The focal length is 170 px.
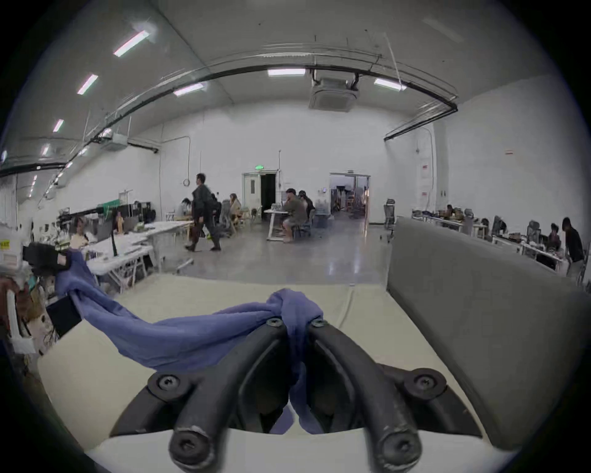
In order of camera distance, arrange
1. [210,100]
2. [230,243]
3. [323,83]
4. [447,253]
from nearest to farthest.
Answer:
[447,253] → [323,83] → [230,243] → [210,100]

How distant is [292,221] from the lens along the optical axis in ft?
13.376

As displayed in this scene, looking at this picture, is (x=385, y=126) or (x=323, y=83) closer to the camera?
(x=323, y=83)

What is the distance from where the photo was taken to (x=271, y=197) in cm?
687.1

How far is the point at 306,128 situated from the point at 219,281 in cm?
682.2

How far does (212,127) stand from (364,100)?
253.56 inches

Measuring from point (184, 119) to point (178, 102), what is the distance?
136.4 cm

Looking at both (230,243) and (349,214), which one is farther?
(349,214)

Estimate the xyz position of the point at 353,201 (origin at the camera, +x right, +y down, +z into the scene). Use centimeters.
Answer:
(247.2, -150.0, 712.6)

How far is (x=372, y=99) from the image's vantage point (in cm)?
520.1

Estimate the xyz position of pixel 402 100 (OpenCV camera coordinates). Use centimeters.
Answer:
(425.6, -538.0, 466.2)

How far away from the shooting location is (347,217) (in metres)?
7.318

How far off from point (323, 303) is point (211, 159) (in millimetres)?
7443

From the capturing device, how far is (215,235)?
353.9 centimetres

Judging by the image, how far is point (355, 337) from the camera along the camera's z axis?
2.297ft

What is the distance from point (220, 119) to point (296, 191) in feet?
15.149

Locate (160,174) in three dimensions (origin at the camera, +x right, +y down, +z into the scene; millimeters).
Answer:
(-6440, -2984, 6389)

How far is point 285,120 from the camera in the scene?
603.4 cm

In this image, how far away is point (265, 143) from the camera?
20.508ft

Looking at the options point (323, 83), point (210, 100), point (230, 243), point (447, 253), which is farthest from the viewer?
point (210, 100)

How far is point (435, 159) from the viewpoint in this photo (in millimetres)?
5045

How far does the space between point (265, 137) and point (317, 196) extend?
10.460ft

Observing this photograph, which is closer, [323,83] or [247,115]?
[323,83]
